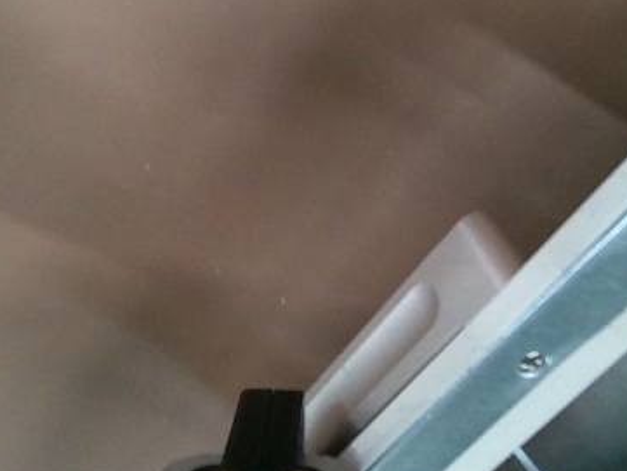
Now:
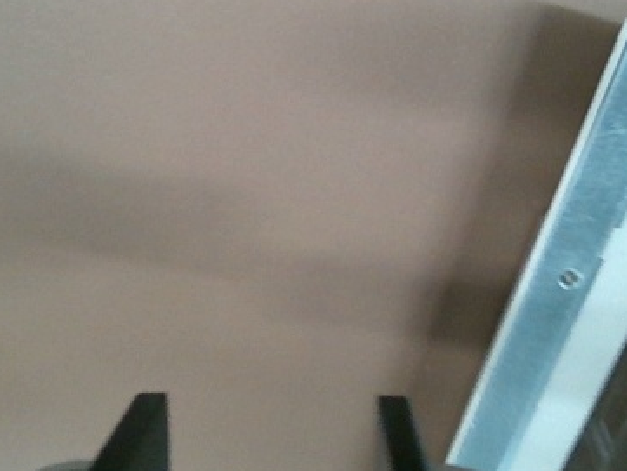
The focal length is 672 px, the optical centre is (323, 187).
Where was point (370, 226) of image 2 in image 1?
[191, 73]
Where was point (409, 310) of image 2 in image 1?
[211, 199]
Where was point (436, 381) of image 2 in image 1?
[221, 296]
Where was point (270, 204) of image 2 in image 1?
out of view
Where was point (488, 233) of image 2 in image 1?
[339, 128]
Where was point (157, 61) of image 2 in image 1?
out of view
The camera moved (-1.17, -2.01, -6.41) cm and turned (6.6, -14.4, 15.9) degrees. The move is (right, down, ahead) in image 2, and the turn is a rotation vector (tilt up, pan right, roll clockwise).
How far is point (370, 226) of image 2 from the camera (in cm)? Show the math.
Same point in image 1: (191, 73)
Lens distortion: small
Corrected for the turn = (191, 73) rotated by (-6.6, 14.4, -15.9) degrees = (345, 169)
Parallax in y = 169 - 226 = -57 px
Pixels from centre = 169 - 187 = -18 px
Depth = (focal length * move down - pixels from centre * move ahead) / parallax = (672 * (-2.01) - (-18) * (-6.41)) / (-57) = (-1350.72 - 115.38) / (-57) = -1466.1 / (-57) = 25.7 cm
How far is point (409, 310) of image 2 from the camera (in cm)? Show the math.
Same point in image 1: (211, 199)
Lens distortion: small
Corrected for the turn = (211, 199) rotated by (-6.6, 14.4, -15.9) degrees = (397, 283)
Parallax in y = 283 - 310 = -27 px
Pixels from centre = 283 - 187 = 96 px
Depth = (focal length * move down - pixels from centre * move ahead) / parallax = (672 * (-2.01) - 96 * (-6.41)) / (-27) = (-1350.72 - (-615.36)) / (-27) = -735.36 / (-27) = 27.2 cm
